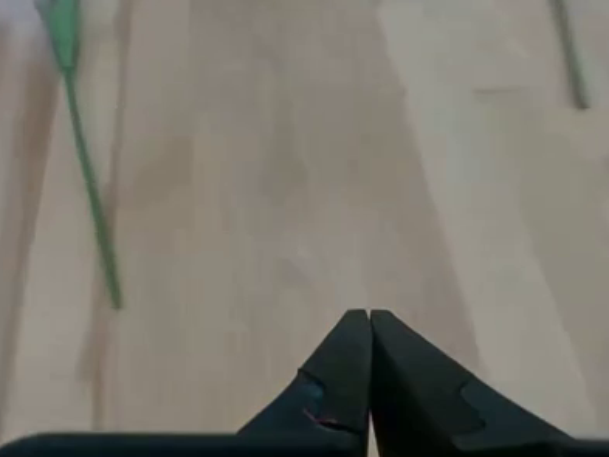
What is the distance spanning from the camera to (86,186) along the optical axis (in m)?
0.32

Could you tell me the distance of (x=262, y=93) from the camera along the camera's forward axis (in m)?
0.34

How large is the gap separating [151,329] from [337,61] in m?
0.22

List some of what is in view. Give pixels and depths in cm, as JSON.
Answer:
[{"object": "long green stem", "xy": [87, 177], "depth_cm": 31.9}]

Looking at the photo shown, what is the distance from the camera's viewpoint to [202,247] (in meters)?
0.29

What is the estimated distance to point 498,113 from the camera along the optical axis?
32.2cm

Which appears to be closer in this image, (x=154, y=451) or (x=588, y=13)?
(x=154, y=451)

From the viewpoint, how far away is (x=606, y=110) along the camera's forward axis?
0.32 m

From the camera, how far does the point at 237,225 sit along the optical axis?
0.29 meters

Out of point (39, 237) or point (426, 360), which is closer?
point (426, 360)

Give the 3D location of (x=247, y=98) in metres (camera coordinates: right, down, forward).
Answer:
(-0.039, -0.088, 0.344)

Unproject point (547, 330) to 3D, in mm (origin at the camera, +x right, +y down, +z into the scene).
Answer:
(127, 53, 254)

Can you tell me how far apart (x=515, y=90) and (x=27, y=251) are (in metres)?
0.32

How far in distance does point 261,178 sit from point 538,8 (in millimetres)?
250

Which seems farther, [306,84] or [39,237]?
[306,84]

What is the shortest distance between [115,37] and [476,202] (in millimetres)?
290

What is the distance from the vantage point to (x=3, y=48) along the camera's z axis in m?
0.39

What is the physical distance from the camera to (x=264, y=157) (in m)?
0.32
